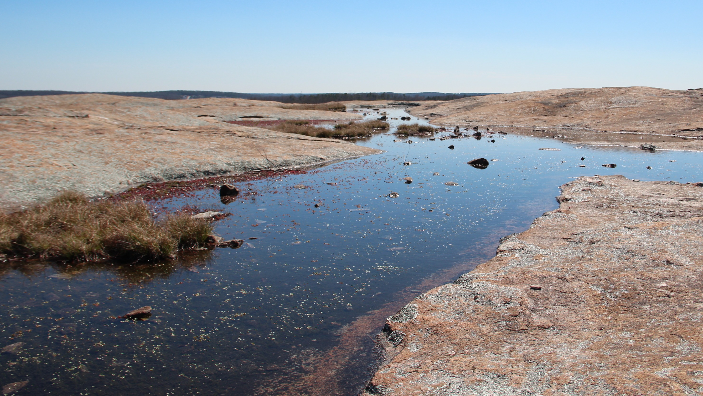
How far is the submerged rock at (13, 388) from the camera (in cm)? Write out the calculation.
Edges: (1, 391), (28, 381)
Real size ≈ 35.5 cm
Apparent size = √((28 - 1)² + (391 - 381)²) = 29 px
Focal length ≈ 430 px
Depth = focal length · real size / apparent size = 430 · 35.5 / 29 = 526.4 cm
